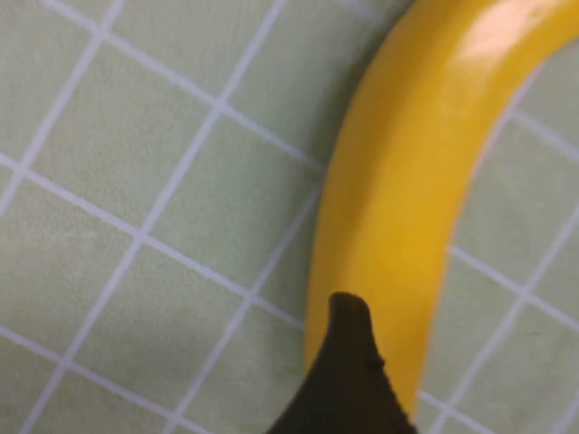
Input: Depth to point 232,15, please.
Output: approximately 16.9 cm
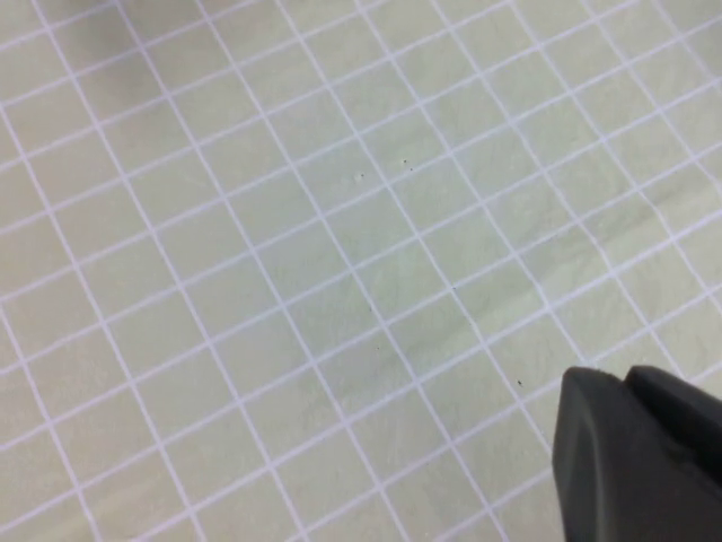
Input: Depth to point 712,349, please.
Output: approximately 36.8 cm
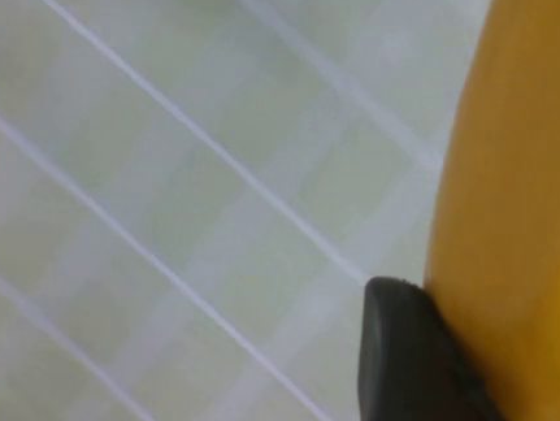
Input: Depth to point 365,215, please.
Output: approximately 31.7 cm
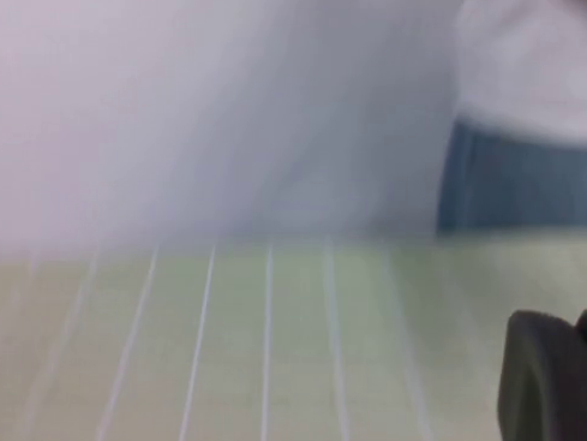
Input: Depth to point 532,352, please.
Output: approximately 9.6 cm
